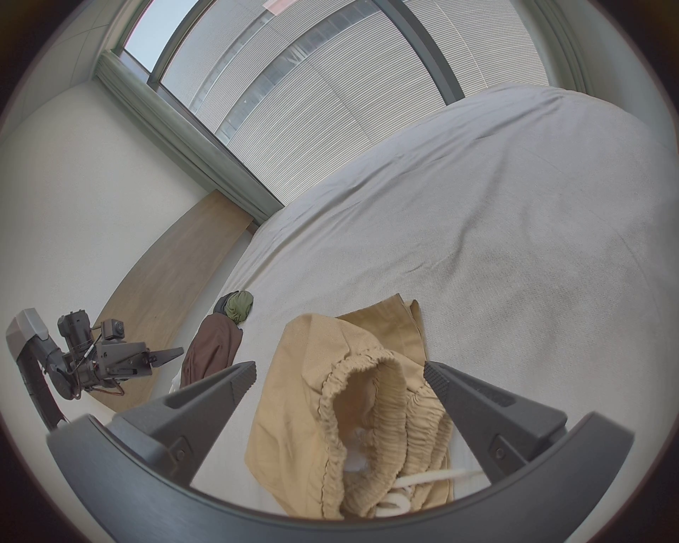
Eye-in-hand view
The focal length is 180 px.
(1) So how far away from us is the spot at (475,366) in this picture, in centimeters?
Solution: 12.4 cm
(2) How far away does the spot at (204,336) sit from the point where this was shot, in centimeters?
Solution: 47.9 cm
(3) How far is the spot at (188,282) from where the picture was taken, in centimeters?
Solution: 84.9 cm
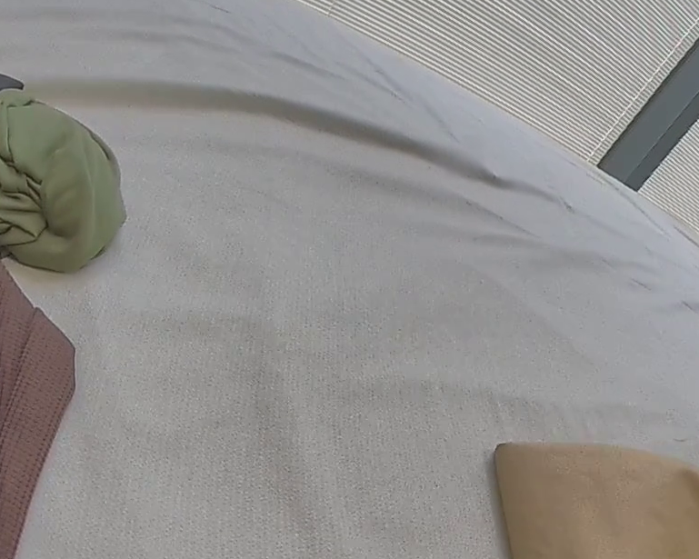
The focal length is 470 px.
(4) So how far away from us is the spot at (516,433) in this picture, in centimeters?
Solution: 28.9 cm
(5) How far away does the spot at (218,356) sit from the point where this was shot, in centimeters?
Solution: 26.1 cm
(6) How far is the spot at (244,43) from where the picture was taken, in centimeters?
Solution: 61.8 cm
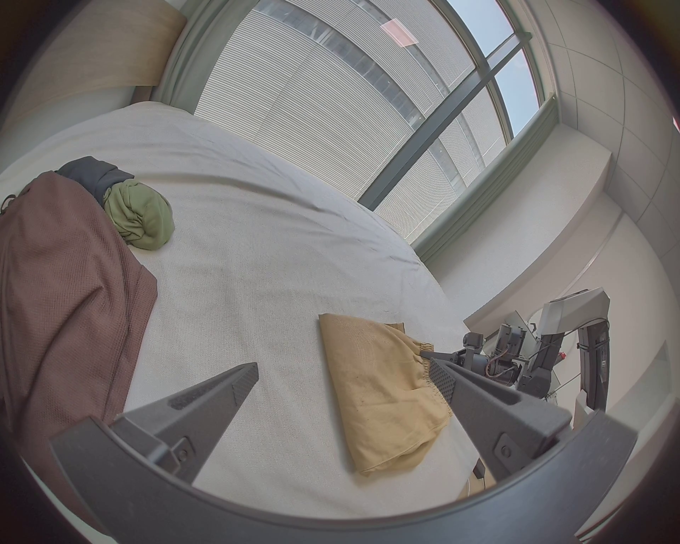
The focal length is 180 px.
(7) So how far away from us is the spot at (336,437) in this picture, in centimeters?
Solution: 18.1 cm
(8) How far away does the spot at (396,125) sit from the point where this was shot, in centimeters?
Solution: 107.4 cm
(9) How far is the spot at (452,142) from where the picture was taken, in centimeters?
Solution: 114.9 cm
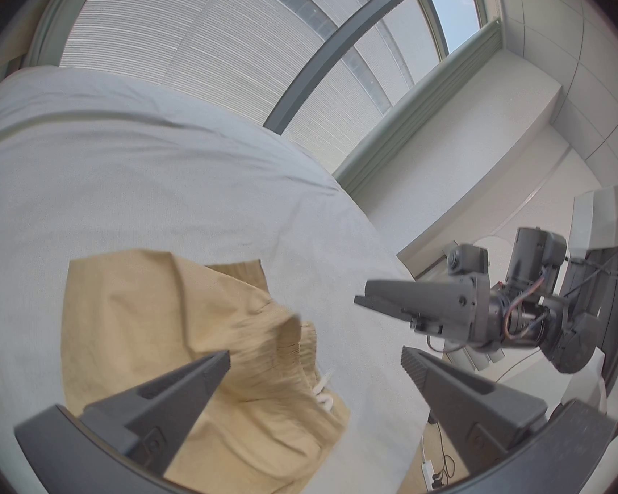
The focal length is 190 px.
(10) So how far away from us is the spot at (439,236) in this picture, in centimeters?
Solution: 198.2 cm
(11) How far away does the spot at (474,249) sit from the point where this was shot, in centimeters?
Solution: 14.6 cm
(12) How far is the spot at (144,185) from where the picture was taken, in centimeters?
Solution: 22.8 cm
